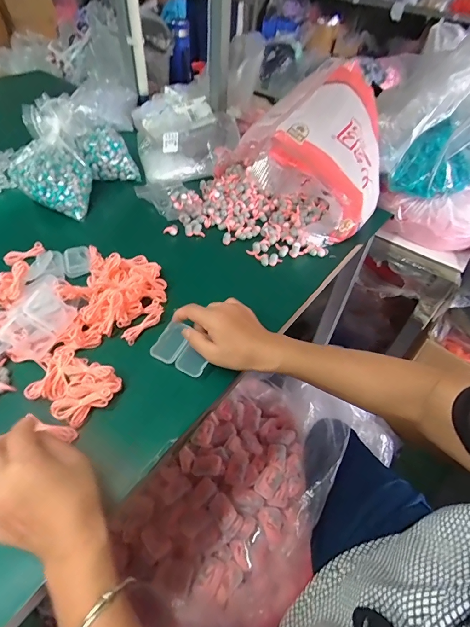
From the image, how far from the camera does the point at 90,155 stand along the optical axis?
0.678 metres

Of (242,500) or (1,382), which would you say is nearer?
(1,382)

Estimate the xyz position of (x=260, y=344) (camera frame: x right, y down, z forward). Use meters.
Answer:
(0.029, 0.036, 0.404)

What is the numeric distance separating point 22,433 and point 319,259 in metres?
0.489

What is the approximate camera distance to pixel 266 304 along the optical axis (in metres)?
0.671

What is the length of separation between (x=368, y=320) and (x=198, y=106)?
0.895 metres

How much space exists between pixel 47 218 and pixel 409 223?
74.5cm

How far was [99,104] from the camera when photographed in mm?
877

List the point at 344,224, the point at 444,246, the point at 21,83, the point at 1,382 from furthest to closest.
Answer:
the point at 21,83 → the point at 444,246 → the point at 344,224 → the point at 1,382

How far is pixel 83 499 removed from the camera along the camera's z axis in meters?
0.282

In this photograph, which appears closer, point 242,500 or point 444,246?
point 242,500

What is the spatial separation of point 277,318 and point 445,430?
354mm

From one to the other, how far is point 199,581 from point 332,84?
0.875 m

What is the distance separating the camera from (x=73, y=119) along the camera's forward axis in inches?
25.32

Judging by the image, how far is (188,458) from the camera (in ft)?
2.250

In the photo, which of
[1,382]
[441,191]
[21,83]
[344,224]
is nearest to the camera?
[1,382]

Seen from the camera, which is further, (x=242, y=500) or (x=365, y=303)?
(x=365, y=303)

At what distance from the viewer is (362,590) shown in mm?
311

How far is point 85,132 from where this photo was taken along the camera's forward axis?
0.666 meters

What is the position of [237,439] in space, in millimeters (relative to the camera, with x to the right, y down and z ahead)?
(5, 255, 709)

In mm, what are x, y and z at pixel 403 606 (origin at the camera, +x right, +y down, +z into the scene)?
(125, 217, 260)

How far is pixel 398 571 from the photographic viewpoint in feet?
0.972

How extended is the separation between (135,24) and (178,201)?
559 millimetres
